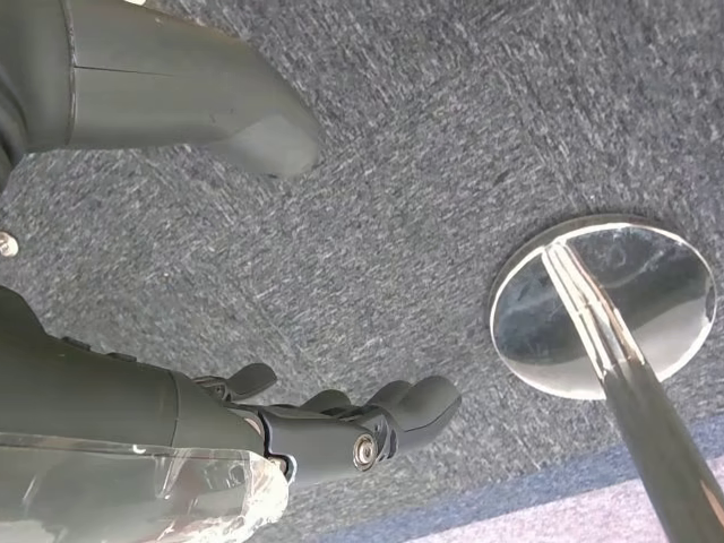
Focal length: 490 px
* **pixel (x=695, y=463) ↔ pixel (x=221, y=239) distance (m):** 0.624
* **pixel (x=221, y=239) depth estimate (m):** 0.729
* **pixel (x=350, y=157) z distance from camera (m):** 0.658
* **pixel (x=525, y=197) depth (m):** 0.672
* **pixel (x=350, y=157) → pixel (x=320, y=519) length (m):** 0.792
